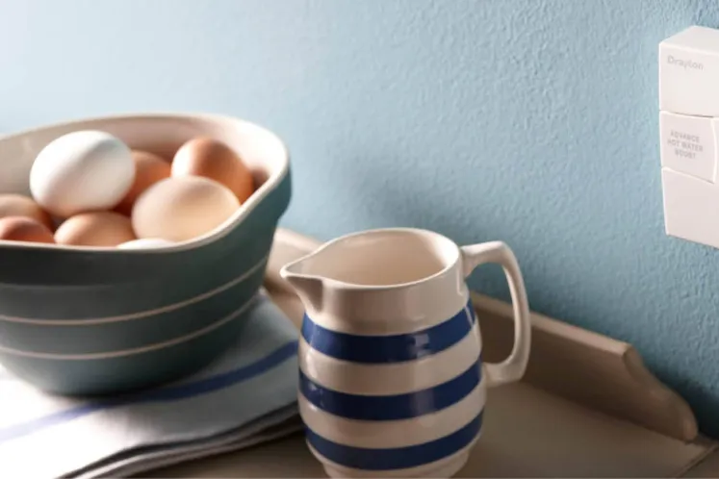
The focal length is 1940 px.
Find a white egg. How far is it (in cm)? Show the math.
Location: (81, 173)
Opposite edges: (30, 189), (132, 158)
Span in the image = √((132 - 30)² + (189 - 158)²) = 107 px
Real span ≈ 5.3 cm
Distance = focal length × real span / span in the image = 1940 × 5.3 / 107 = 96.1 cm
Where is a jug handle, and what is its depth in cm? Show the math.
Location: (519, 308)
Opposite edges: (492, 241), (516, 380)
Span in the image = √((516 - 492)² + (380 - 241)²) = 141 px
Real span ≈ 6.7 cm
Distance = focal length × real span / span in the image = 1940 × 6.7 / 141 = 92.2 cm
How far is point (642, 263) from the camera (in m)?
0.940
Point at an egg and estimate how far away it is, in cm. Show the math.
Location: (183, 208)
Opposite edges: (132, 218), (236, 197)
Span in the image = √((236 - 132)² + (218 - 197)²) = 106 px
Real span ≈ 5.2 cm
Distance = focal length × real span / span in the image = 1940 × 5.2 / 106 = 95.2 cm
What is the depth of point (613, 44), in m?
0.898
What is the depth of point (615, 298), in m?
0.964
